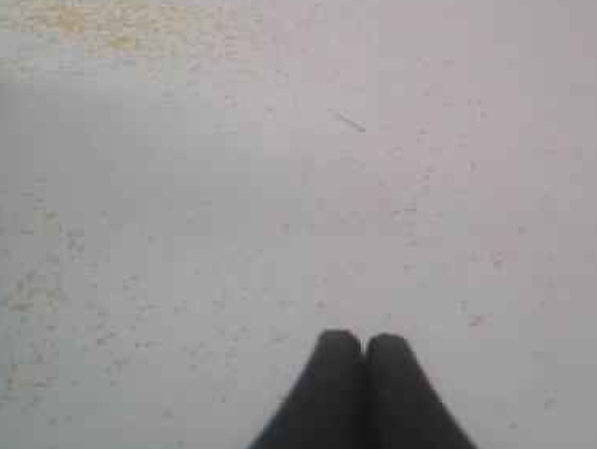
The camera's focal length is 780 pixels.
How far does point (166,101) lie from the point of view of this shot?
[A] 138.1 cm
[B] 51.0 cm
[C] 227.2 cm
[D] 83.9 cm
B
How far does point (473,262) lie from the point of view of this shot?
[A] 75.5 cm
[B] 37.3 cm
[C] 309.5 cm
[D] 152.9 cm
B
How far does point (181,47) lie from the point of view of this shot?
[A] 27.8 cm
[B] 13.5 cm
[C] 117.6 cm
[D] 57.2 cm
D
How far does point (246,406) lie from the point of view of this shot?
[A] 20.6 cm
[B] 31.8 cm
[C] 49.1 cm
B
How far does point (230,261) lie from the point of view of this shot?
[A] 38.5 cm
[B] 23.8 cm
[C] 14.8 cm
A
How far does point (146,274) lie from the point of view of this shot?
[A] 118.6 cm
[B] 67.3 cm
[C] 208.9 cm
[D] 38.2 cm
D
